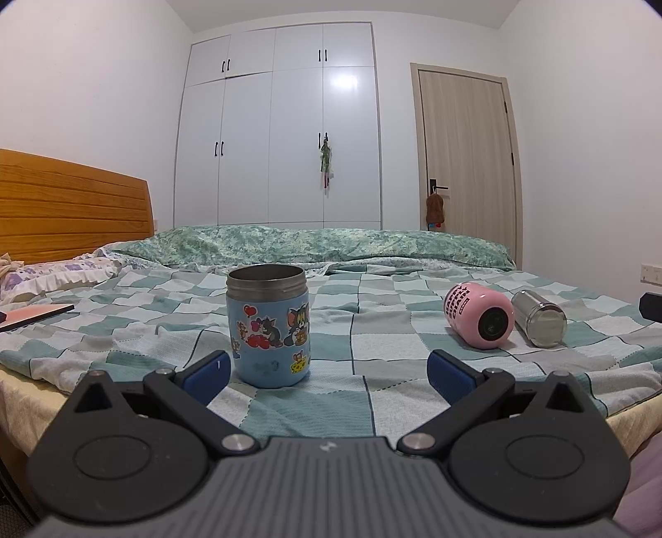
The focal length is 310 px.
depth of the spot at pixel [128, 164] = 5.7ft
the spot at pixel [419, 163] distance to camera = 7.4ft
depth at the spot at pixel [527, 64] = 5.7ft
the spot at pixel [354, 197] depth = 7.5ft
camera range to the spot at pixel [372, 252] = 3.7ft
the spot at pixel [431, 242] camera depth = 3.8ft
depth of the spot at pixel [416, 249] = 3.7ft
